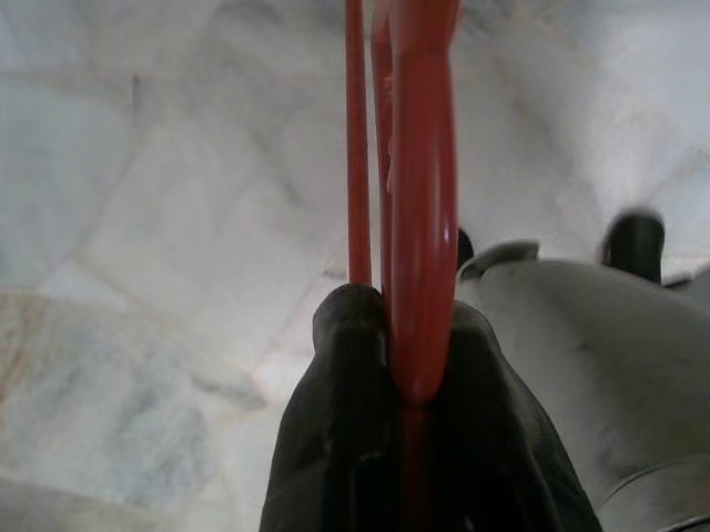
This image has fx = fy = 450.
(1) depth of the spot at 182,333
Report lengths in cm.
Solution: Roughly 68.9cm
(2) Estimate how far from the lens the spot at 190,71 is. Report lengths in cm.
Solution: Roughly 62.9cm
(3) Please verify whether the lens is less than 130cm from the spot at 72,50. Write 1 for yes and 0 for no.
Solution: 1
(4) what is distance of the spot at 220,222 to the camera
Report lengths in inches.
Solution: Roughly 25.8in
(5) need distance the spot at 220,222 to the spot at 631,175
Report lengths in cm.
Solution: Roughly 56.9cm
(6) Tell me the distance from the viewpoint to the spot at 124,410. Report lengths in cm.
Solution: Roughly 71.5cm
